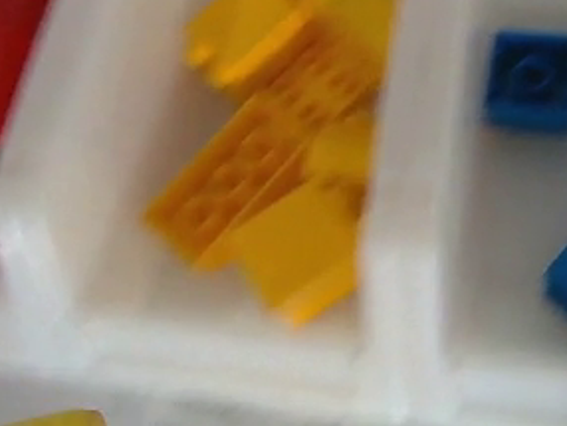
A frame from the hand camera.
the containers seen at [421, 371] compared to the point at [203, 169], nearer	the containers seen at [421, 371]
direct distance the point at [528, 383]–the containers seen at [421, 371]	1.2 in
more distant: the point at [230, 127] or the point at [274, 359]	the point at [230, 127]
